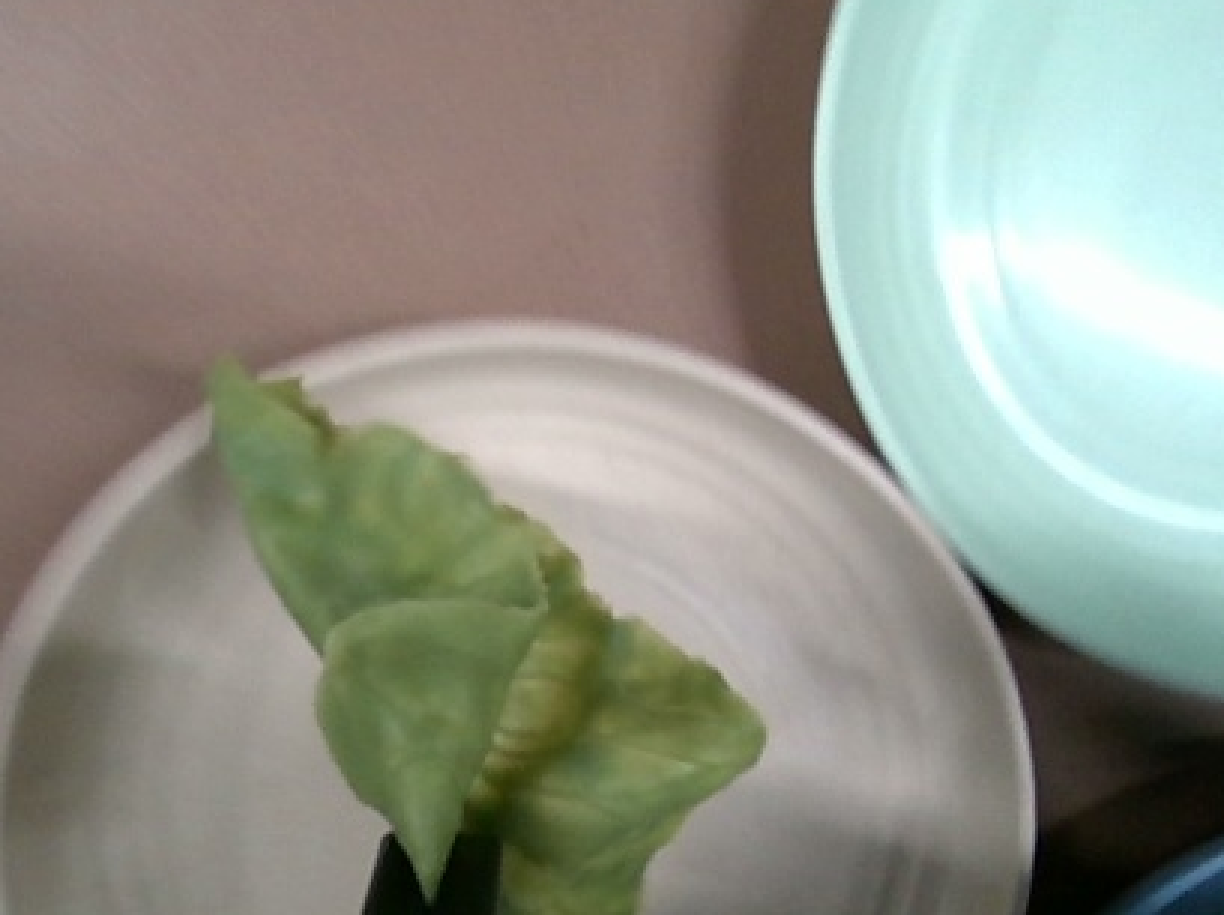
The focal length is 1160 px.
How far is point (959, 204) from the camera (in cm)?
21.4
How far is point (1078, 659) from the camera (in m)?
0.239
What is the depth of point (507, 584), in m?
0.154
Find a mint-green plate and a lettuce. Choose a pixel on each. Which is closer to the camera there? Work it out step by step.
Mint-green plate: pixel (1138, 127), depth ≈ 21.6 cm
Lettuce: pixel (492, 704), depth ≈ 14.7 cm
Comparison: 14.7 < 21.6
Answer: lettuce
